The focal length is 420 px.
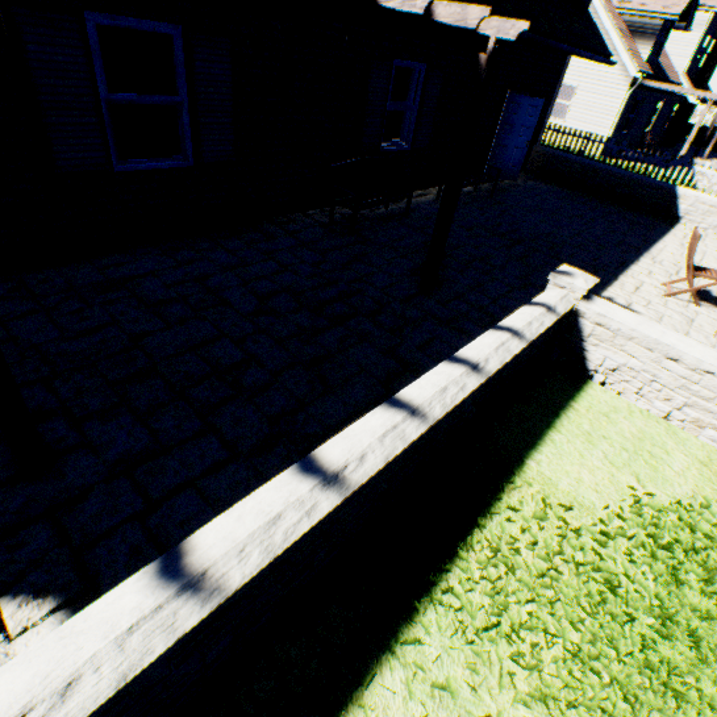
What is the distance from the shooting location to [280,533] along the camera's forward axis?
2144mm

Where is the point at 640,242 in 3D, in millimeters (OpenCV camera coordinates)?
(6591, -2715, 9429)

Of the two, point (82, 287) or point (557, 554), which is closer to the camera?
point (557, 554)

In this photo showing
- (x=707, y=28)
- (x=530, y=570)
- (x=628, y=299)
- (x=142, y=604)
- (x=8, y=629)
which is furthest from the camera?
(x=707, y=28)

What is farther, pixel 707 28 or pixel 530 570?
pixel 707 28

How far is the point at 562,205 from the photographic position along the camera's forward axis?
10994mm

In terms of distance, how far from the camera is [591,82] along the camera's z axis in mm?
17934

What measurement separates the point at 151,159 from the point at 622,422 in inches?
259

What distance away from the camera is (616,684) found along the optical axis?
258 cm

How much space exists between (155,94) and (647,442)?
23.7ft

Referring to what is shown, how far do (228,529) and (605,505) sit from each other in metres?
3.10

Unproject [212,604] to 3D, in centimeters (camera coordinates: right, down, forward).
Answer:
(-62, 106, 189)

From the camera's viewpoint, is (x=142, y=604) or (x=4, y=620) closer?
(x=142, y=604)

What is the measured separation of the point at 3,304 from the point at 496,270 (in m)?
6.58

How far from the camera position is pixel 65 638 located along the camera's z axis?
1.71m

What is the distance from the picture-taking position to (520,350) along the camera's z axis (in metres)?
3.79

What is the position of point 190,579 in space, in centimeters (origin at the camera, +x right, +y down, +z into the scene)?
(-72, 95, 190)

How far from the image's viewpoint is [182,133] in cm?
565

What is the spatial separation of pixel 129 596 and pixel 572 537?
2.99 meters

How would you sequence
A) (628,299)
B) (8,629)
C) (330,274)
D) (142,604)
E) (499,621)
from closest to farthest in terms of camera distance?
(142,604)
(8,629)
(499,621)
(330,274)
(628,299)

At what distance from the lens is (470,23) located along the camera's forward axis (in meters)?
3.62

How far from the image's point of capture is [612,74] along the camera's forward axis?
1733 cm

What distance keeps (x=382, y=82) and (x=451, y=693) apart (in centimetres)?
859
